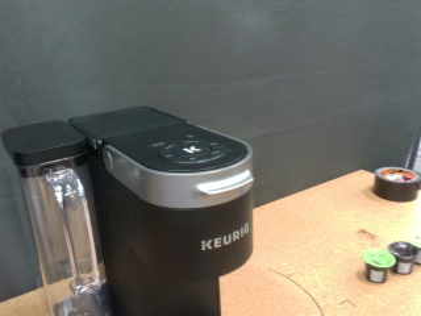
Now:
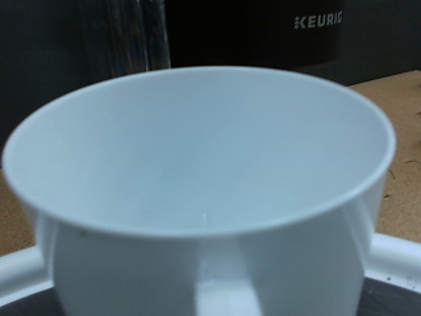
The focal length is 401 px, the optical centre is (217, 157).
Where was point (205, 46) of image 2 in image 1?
[128, 240]
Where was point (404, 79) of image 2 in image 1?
[348, 183]
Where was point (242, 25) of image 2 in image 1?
[155, 240]
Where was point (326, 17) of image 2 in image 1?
[232, 235]
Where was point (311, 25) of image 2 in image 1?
[217, 245]
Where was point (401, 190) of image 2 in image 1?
out of view
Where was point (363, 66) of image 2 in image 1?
[308, 174]
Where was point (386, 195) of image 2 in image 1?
out of view
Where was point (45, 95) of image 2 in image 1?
out of view
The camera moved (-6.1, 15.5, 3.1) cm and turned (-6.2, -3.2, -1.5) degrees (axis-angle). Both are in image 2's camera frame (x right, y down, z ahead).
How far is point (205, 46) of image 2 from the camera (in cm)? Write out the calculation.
Same point in image 1: (128, 240)
Lens distortion: small
Without the rotation = (128, 240) rotated by (6.2, 3.2, 1.5) degrees = (151, 193)
Shift in y = 193 − 46 = 147 px
Pixels from centre = 193 − 157 = 36 px
Depth = (focal length × move down − pixels from centre × move ahead) ÷ shift = (401 × 15.5 − 36 × 3.1) ÷ 147 = (6215.5 − 111.6) ÷ 147 = 6103.9 ÷ 147 = 41.5 cm
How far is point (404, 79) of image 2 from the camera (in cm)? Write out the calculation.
Same point in image 1: (348, 183)
Lens distortion: small
Without the rotation = (348, 183) rotated by (6.2, 3.2, 1.5) degrees = (373, 143)
Shift in y = 143 − 79 = 64 px
Pixels from centre = 143 − 157 = -14 px
Depth = (focal length × move down − pixels from centre × move ahead) ÷ shift = (401 × 15.5 − (-14) × 3.1) ÷ 64 = (6215.5 − (-43.4)) ÷ 64 = 6258.9 ÷ 64 = 97.8 cm
